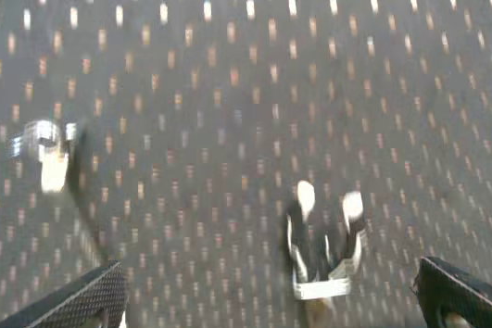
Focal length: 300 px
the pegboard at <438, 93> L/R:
right
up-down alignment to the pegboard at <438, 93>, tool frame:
up 3 cm
